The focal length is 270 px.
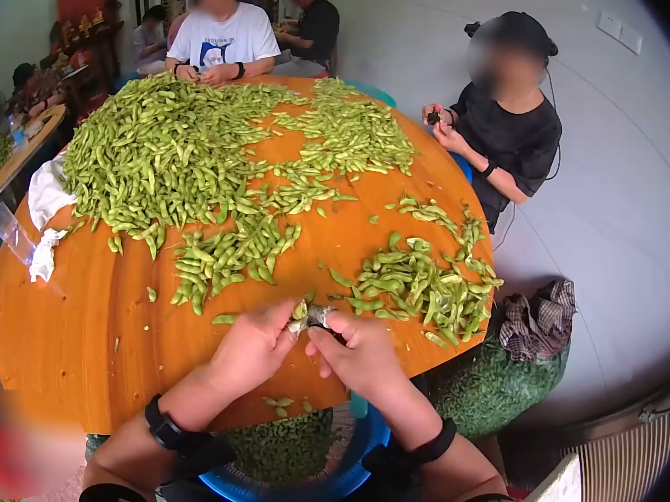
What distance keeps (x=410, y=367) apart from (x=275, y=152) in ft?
1.694

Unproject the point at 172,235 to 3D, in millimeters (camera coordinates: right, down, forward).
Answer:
(-278, -27, 407)

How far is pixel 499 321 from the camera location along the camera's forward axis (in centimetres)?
75.5

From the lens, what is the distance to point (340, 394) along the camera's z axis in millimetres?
313

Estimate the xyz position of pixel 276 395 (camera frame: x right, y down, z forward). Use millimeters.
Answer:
(-68, 177, 296)

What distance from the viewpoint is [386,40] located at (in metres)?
2.047

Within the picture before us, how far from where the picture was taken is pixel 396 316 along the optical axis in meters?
0.383

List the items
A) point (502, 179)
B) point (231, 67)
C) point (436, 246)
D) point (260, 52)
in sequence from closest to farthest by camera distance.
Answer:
point (436, 246) < point (502, 179) < point (231, 67) < point (260, 52)

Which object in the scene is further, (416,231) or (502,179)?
(502,179)

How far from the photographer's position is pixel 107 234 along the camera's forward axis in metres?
0.378

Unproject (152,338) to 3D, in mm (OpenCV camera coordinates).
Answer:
(-250, 124, 301)

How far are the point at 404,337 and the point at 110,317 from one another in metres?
0.443

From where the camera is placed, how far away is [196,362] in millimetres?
300

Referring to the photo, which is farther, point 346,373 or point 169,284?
point 169,284

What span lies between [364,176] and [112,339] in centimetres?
55.4

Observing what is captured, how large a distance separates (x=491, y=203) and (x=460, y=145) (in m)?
0.243

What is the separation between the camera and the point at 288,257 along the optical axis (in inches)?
16.47

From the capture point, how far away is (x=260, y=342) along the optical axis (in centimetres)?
25.1

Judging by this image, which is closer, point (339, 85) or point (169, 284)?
point (169, 284)

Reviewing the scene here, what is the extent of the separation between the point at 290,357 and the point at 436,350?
210 mm

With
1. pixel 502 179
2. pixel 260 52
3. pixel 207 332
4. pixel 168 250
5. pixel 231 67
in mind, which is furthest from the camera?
pixel 260 52

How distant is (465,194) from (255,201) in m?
0.488

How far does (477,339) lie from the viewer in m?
0.382
